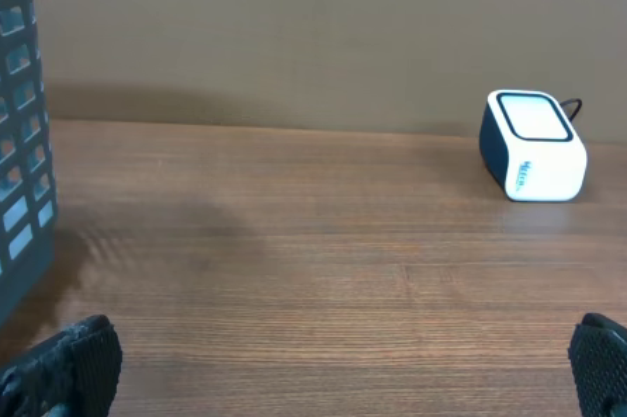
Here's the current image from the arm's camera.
Q: How far to go forward till I'm level with the white-and-blue box-shaped scanner near (530, 142), in centimetres?
A: 38.0 cm.
Q: From the jaws, how far left or right is the white-and-blue box-shaped scanner near (530, 142), in centimetres?
A: Right by 19.2 cm.
